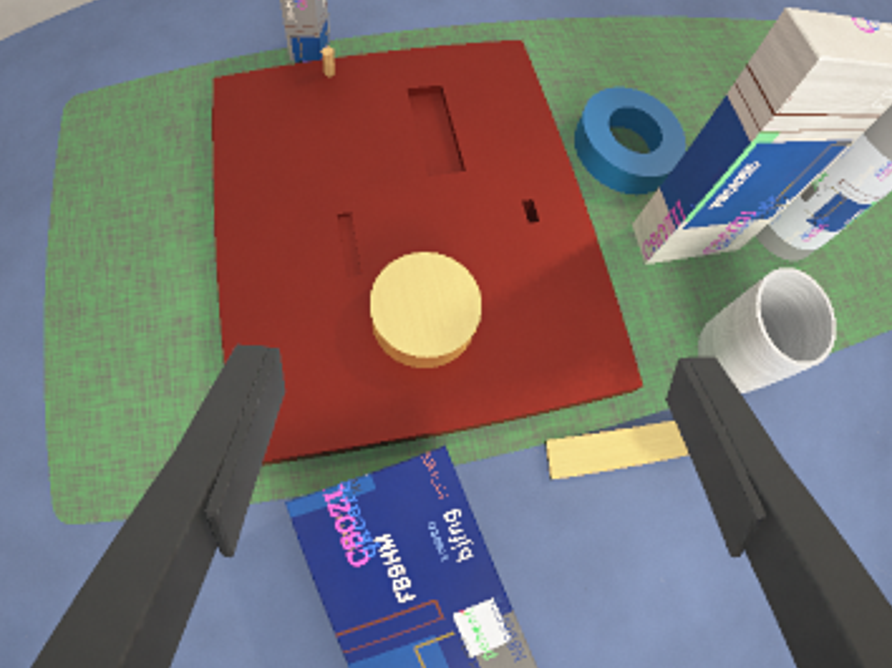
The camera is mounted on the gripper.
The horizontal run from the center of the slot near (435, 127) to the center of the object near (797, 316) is 19.3 centimetres.
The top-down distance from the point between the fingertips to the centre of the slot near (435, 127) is 16.3 centimetres.
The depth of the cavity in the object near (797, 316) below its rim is 5.3 centimetres.
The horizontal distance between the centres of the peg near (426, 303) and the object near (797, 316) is 16.0 centimetres.
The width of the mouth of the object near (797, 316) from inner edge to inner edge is 4.2 centimetres.
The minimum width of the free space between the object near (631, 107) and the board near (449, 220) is 1.2 centimetres.
